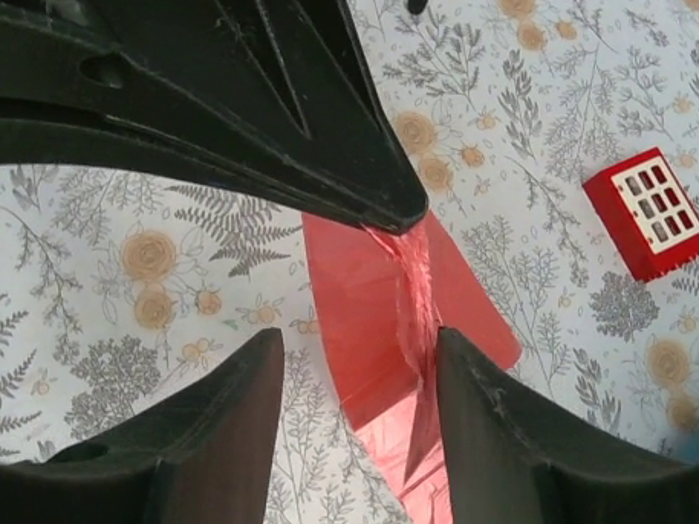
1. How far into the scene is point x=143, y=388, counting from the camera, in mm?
429mm
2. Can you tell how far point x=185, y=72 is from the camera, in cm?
12.5cm
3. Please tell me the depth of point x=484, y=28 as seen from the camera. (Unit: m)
0.554m
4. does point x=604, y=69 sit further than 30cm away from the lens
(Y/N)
Y
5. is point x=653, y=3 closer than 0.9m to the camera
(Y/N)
Y
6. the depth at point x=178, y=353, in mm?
439mm
